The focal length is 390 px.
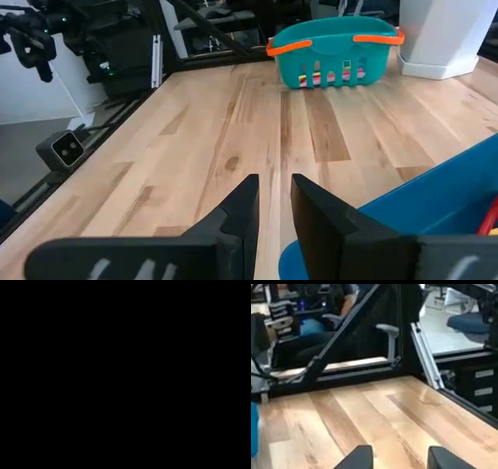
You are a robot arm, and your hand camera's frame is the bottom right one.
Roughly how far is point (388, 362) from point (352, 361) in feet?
0.328

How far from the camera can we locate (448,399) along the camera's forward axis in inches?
26.83

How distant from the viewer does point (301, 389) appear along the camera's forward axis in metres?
0.768

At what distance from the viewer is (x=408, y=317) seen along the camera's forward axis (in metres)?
0.791

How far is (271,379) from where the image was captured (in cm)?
75.4

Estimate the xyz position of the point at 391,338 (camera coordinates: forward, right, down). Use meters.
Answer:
(0.821, 0.036, -0.080)

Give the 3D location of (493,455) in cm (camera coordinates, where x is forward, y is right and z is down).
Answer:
(48.6, 15.2, 10.1)

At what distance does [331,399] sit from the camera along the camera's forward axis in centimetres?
72.1

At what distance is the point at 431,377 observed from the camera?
2.482 ft

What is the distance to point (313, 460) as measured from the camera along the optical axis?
0.502m

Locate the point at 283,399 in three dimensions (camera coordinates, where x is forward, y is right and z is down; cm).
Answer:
(73.6, -17.5, 4.5)

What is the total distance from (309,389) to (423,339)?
25.2 centimetres

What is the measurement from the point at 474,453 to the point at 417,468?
0.269ft

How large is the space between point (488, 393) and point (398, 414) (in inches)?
13.49

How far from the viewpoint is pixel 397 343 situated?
0.851 meters

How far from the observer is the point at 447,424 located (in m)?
0.582
